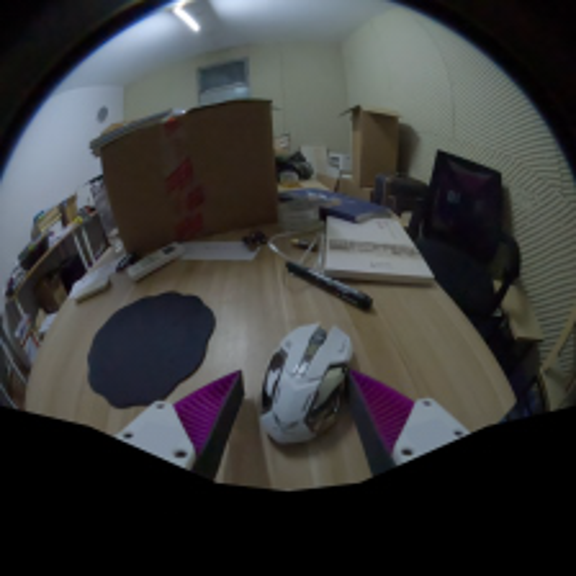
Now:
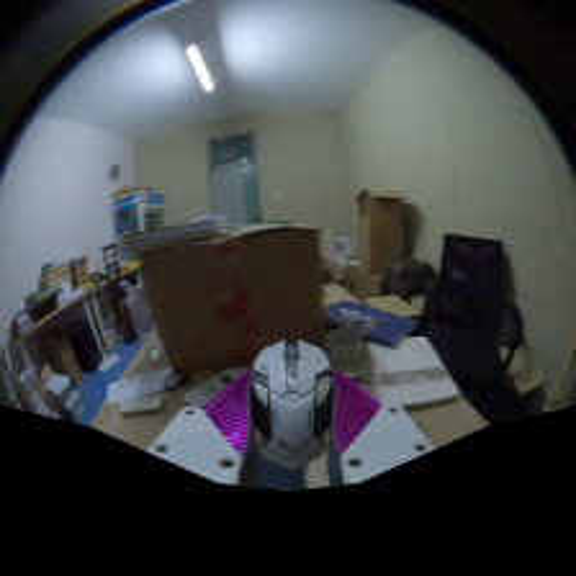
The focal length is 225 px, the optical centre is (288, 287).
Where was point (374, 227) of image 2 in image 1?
[366, 141]
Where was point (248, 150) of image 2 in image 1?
[240, 74]
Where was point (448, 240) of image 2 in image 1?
[441, 157]
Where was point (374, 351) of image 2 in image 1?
[331, 222]
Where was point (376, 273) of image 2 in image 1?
[367, 186]
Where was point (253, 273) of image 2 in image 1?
[198, 142]
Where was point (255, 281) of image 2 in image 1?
[200, 149]
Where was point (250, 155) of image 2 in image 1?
[243, 78]
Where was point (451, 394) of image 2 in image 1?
[421, 275]
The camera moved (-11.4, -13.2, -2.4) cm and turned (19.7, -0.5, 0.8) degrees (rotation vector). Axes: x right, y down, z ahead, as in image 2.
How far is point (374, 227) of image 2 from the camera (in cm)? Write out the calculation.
Match in image 1: (366, 141)
Lens distortion: too large to triangulate
Depth ≈ 196.3 cm
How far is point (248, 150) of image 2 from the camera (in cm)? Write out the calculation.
Match in image 1: (240, 74)
Lens distortion: too large to triangulate
Depth ≈ 328.2 cm
